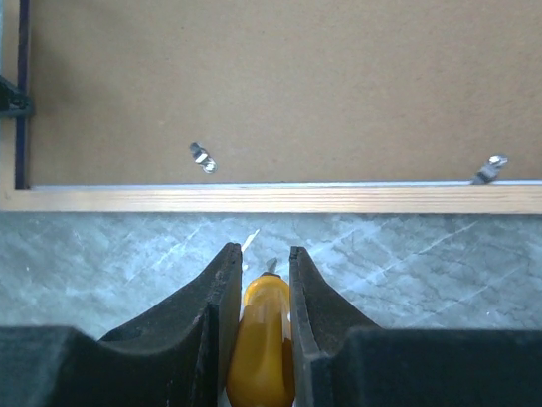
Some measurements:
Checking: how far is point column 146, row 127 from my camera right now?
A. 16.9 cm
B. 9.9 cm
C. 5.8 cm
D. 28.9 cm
D
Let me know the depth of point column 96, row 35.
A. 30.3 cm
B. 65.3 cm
A
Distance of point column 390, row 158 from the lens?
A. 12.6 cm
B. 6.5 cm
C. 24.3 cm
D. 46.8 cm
C
